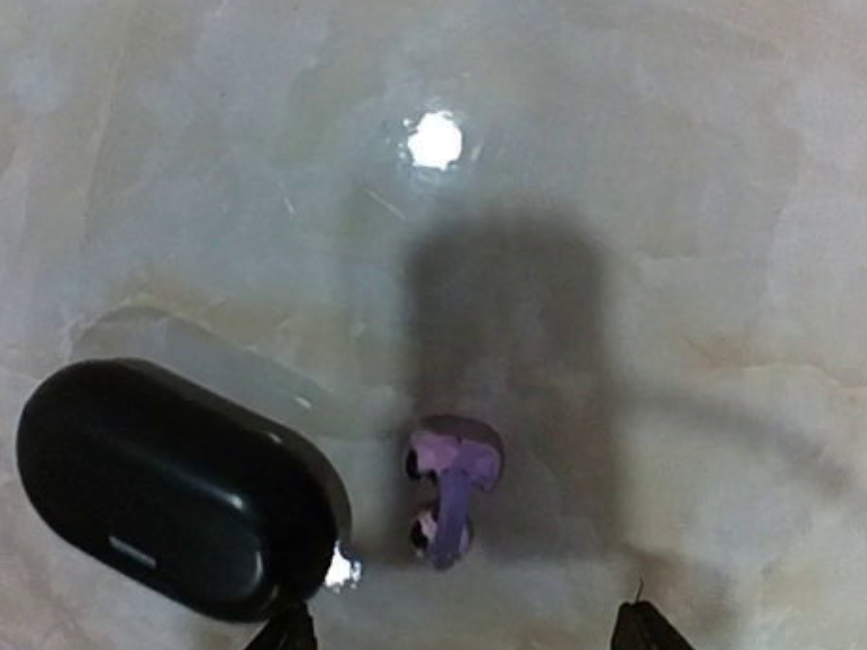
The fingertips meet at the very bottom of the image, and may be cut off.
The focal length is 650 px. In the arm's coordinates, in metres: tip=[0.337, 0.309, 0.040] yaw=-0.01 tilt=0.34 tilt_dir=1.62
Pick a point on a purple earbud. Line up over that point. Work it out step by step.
Purple earbud: at (454, 490)
Going straight down, the gripper lands at: (465, 555)
Offset right in the picture ≈ -0.001 m
Offset up in the picture ≈ 0.020 m
Picture right, in the arm's axes = (cos(yaw), sin(yaw)) = (cos(-0.01), sin(-0.01)) = (1.000, -0.010)
Picture up, in the arm's axes = (-sin(yaw), cos(yaw)) = (0.010, 1.000)
Move = offset right · picture right + offset up · picture up = -0.001 · (1.000, -0.010) + 0.020 · (0.010, 1.000) = (-0.001, 0.020) m
Goal = tip + move = (0.337, 0.309) + (-0.001, 0.020) = (0.336, 0.329) m
Length of the move = √((-0.001)² + 0.020²) = 0.02002 m
Lined up before the move (within 0.02 m)? 0.02002 ≥ 0.02, so no
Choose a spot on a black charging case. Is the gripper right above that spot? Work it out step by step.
Black charging case: at (180, 490)
Going straight down, the gripper lands at: (465, 555)
Offset right in the picture ≈ -0.047 m
Offset up in the picture ≈ 0.023 m
Picture right, in the arm's axes = (cos(yaw), sin(yaw)) = (cos(-0.01), sin(-0.01)) = (1.000, -0.010)
Picture up, in the arm's axes = (-sin(yaw), cos(yaw)) = (0.010, 1.000)
Move = offset right · picture right + offset up · picture up = -0.047 · (1.000, -0.010) + 0.023 · (0.010, 1.000) = (-0.047, 0.023) m
Goal = tip + move = (0.337, 0.309) + (-0.047, 0.023) = (0.290, 0.332) m
Length of the move = √((-0.047)² + 0.023²) = 0.052 m
Lined up (within 0.02 m)? 0.052 ≥ 0.02, so no
